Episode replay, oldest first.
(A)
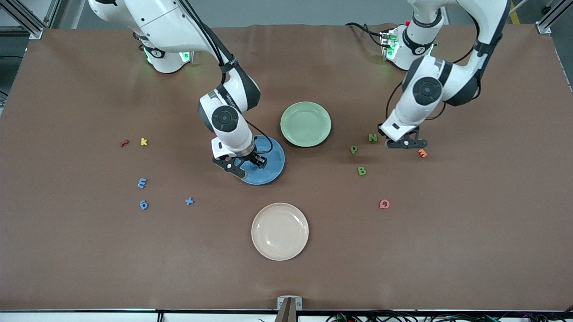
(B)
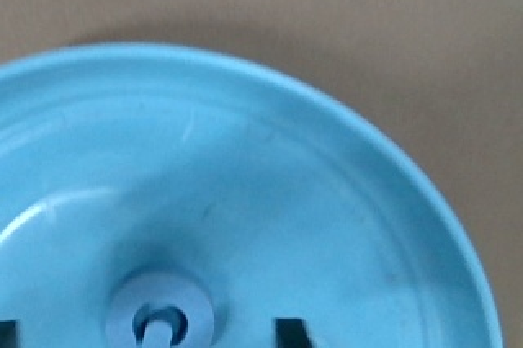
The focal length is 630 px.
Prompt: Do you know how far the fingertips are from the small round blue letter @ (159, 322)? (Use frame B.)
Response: 0.02 m

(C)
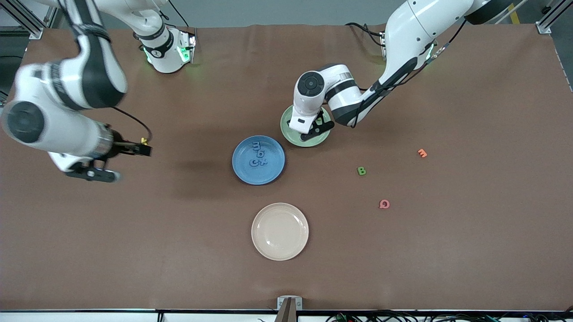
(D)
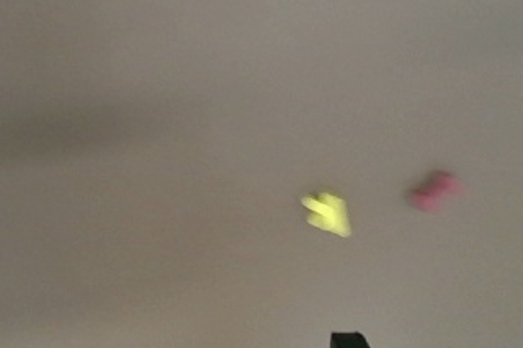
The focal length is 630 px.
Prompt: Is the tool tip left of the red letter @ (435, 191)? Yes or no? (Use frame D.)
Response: yes

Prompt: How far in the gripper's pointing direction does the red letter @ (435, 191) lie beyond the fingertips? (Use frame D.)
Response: 0.30 m

